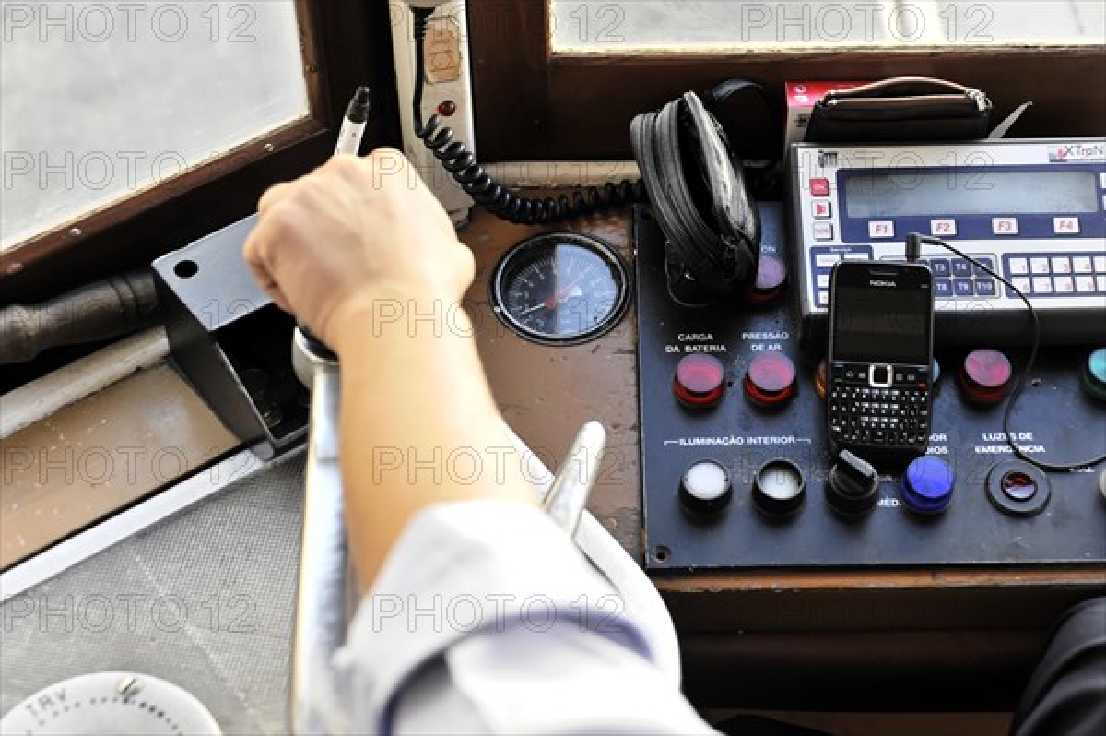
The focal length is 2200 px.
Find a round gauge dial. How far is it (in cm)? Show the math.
Location: (561, 288)
Edges: (493, 292), (627, 284)
Size in pixels = sqrt((627 - 493)**2 + (292 - 284)**2) = 134 px
Actual size ~ 8.5 cm
Depth = focal length * actual size / size in pixels = 2200 * 8.5 / 134 = 139.6 cm
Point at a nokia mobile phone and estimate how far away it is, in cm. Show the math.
Location: (880, 360)
Edges: (880, 262), (880, 463)
Size in pixels = 463 - 262 = 201 px
Actual size ~ 11.8 cm
Depth = focal length * actual size / size in pixels = 2200 * 11.8 / 201 = 129.2 cm
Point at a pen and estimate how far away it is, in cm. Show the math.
Location: (352, 124)
Edges: (341, 154), (365, 87)
Size in pixels = sqrt((365 - 341)**2 + (154 - 87)**2) = 71 px
Actual size ~ 3.8 cm
Depth = focal length * actual size / size in pixels = 2200 * 3.8 / 71 = 117.7 cm
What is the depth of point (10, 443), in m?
1.358
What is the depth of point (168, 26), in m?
1.480
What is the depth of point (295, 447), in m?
1.340
